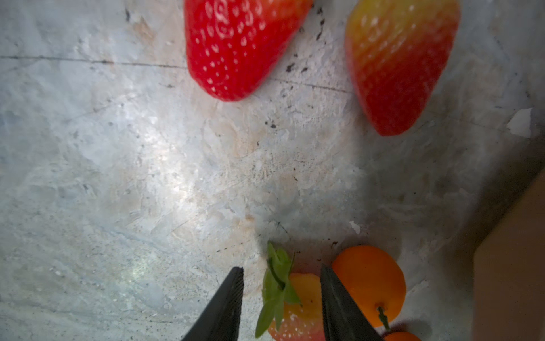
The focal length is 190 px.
side shift to align with the tangerine located at <368, 270>: right: 4.9 cm
L/R of the strawberry located at <400, 33> w.r.t. gripper: right
the strawberry located at <400, 33> offset from the gripper tips along pointing direction: 1.3 cm
vertical error from the gripper axis to the strawberry located at <400, 33>, wrist view: up: 9.6 cm
